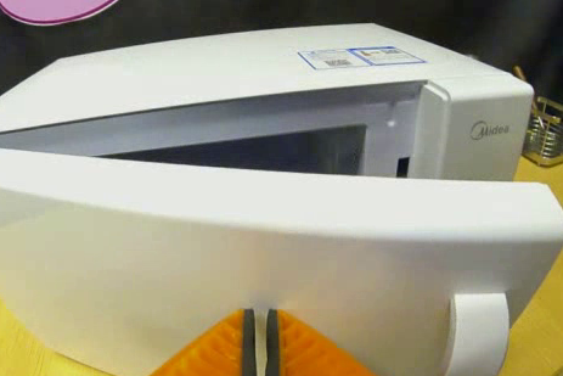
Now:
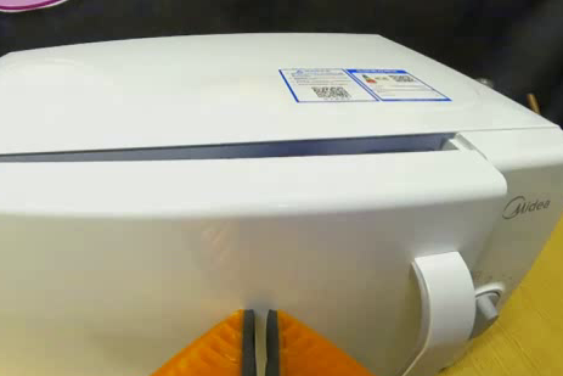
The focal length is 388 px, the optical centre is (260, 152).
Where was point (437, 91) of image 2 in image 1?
[416, 57]
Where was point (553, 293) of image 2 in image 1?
hidden
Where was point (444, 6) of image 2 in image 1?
out of view
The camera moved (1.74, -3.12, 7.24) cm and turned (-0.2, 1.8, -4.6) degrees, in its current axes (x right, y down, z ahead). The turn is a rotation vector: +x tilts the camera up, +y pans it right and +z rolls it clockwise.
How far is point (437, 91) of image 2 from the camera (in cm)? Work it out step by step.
Same point in image 1: (416, 57)
Lens distortion: too large to triangulate
Depth by eye ≈ 19.1 cm
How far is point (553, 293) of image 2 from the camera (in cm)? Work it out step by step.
Same point in image 1: hidden, so can't triangulate
Depth by eye ≈ 30.2 cm
